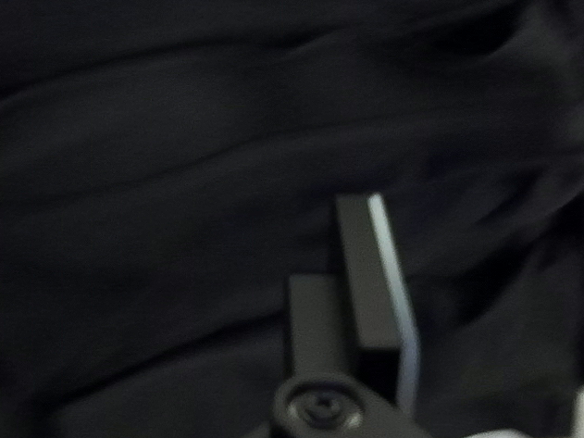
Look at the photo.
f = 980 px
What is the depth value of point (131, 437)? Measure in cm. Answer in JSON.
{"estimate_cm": 31.2}
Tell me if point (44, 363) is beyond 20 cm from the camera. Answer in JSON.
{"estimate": true}
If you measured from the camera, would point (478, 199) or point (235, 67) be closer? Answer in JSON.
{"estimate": "point (235, 67)"}
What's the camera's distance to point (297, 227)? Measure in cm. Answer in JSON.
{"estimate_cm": 25.1}
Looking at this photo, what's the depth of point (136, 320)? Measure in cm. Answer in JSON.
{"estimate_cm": 27.5}
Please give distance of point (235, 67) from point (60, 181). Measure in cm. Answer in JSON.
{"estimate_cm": 4.7}
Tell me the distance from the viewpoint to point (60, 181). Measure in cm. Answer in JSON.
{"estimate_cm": 21.6}
